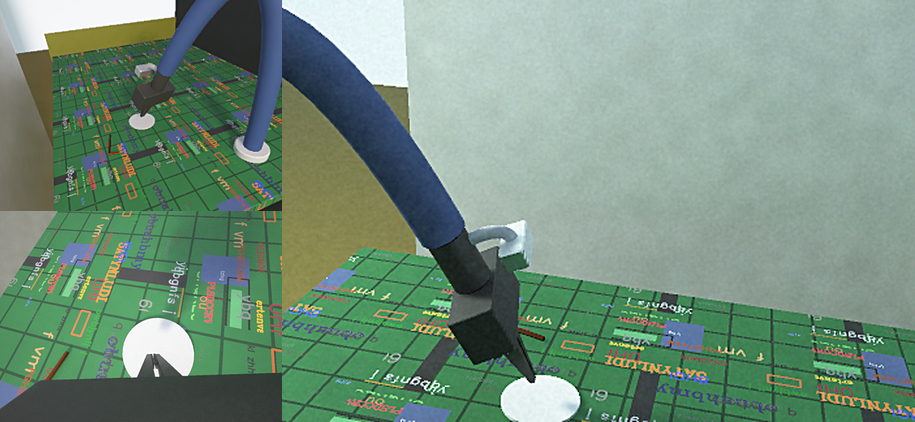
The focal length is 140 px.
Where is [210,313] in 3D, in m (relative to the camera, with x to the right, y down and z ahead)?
(0.097, -0.005, 0.193)

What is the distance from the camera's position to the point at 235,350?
17.2 centimetres

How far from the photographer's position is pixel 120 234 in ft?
0.902

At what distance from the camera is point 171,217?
0.273 m

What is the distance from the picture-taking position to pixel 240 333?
0.178 m

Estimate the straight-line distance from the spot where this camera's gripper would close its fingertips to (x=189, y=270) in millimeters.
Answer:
152

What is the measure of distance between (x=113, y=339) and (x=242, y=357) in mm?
166

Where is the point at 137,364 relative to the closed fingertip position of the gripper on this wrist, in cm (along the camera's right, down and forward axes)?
(-1.8, 1.7, 2.2)

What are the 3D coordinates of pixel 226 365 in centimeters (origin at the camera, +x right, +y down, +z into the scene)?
(10.3, 5.9, 16.7)

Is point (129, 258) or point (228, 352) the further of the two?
point (129, 258)

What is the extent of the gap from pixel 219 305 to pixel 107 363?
0.174m

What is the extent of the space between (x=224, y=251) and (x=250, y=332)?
0.448ft

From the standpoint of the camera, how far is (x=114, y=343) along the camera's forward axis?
0.195 metres

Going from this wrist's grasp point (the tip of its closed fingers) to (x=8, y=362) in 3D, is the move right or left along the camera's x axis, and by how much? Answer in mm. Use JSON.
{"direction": "left", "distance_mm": 211}

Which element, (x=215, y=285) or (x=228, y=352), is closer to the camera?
(x=228, y=352)

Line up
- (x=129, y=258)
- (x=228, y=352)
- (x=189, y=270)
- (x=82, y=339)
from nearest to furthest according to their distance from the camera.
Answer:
(x=228, y=352) < (x=82, y=339) < (x=189, y=270) < (x=129, y=258)

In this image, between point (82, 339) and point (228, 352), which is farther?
point (82, 339)

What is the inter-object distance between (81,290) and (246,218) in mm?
320

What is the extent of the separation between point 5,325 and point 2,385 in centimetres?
9.4

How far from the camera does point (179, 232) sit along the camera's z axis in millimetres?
256

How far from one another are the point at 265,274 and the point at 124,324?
220 mm

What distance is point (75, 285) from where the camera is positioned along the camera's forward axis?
24.2cm

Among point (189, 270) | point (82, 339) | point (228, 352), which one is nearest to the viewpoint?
point (228, 352)

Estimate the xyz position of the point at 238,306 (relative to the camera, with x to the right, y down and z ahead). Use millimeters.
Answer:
(136, -14, 191)

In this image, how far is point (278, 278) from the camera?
0.198 meters

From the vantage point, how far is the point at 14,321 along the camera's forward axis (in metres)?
0.231
